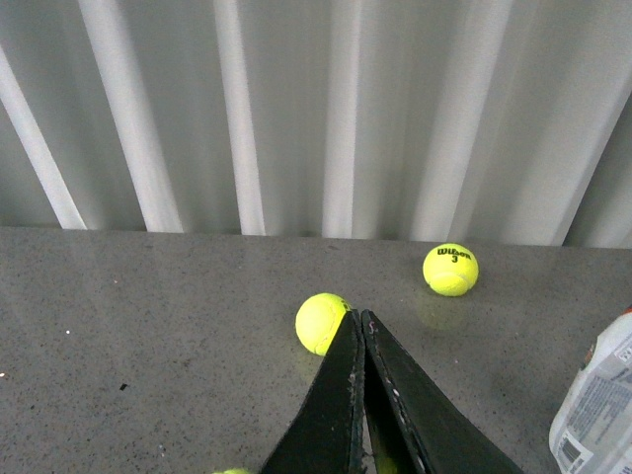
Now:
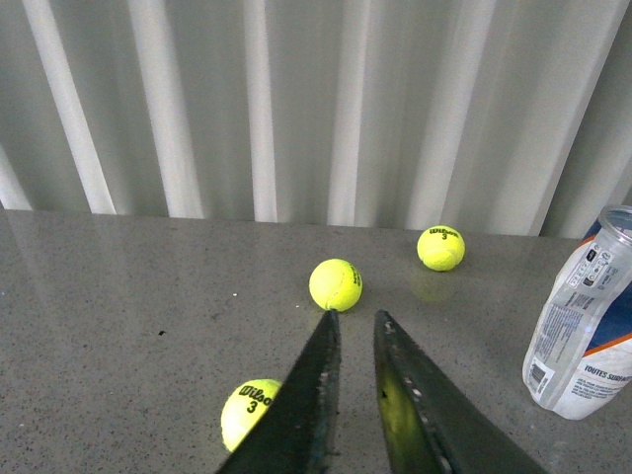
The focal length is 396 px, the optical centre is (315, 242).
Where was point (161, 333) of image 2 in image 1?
[123, 387]
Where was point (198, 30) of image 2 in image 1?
[161, 18]
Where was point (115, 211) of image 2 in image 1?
[85, 226]
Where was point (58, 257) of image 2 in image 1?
[16, 286]
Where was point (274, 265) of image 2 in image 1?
[258, 291]
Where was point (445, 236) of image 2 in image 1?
[456, 258]
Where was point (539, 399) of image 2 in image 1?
out of view
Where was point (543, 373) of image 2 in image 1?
[578, 453]
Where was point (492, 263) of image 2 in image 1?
[509, 282]
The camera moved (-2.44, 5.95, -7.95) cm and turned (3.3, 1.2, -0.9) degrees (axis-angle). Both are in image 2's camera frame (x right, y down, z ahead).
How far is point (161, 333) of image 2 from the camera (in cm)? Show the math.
Match in image 1: (123, 387)
Lens distortion: small
Without the rotation = (123, 387) rotated by (-3.3, -1.2, 0.9) degrees = (106, 412)
Parallax in y = 412 - 333 = 79 px
Pixels from centre = 412 - 242 = 170 px
Depth = (focal length * move down - pixels from centre * move ahead) / parallax = (396 * 5.95 - 170 * (-7.95)) / 79 = (2356.2 - (-1351.5)) / 79 = 3707.7 / 79 = 46.9 cm
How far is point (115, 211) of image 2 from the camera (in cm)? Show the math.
Match in image 1: (85, 226)
Lens distortion: small
Without the rotation = (85, 226) rotated by (-3.3, -1.2, 0.9) degrees = (74, 245)
Parallax in x = 74 - 115 = -41 px
Pixels from centre = 74 - 315 = -241 px
Depth = (focal length * move right - pixels from centre * move ahead) / parallax = (396 * (-2.44) - (-241) * (-7.95)) / (-41) = (-966.24 - 1915.95) / (-41) = -2882.19 / (-41) = 70.3 cm
